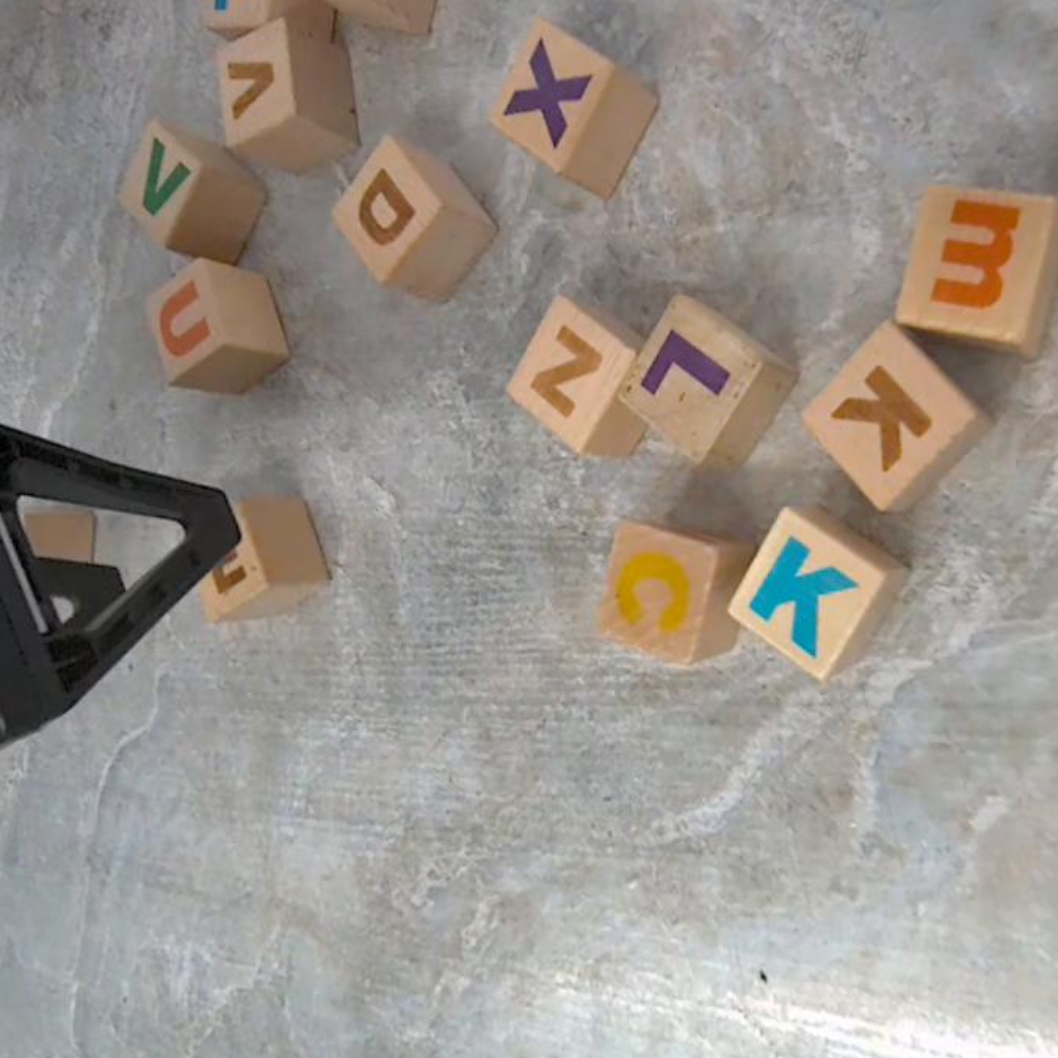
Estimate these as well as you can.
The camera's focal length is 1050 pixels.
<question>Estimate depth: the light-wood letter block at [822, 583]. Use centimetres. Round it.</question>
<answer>25 centimetres</answer>
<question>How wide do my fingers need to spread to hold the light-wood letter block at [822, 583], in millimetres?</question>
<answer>33 millimetres</answer>
